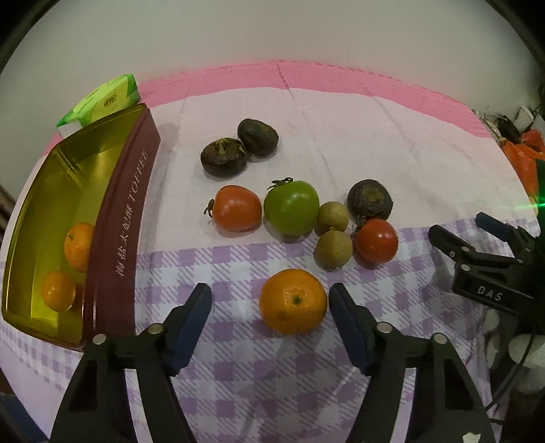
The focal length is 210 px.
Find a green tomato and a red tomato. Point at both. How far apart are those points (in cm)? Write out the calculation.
Green tomato: at (292, 203), depth ≈ 12.9 cm
Red tomato: at (377, 242), depth ≈ 12.4 cm
Offset across the image ≈ 6.1 cm
Depth offset = 12.9 - 12.4 = 0.5 cm
Total distance = √(offset across the image² + depth offset²) = √(6.1² + 0.5²) = 6.1 cm
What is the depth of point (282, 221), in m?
0.132
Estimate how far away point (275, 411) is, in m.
0.093
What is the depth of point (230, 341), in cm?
11.6
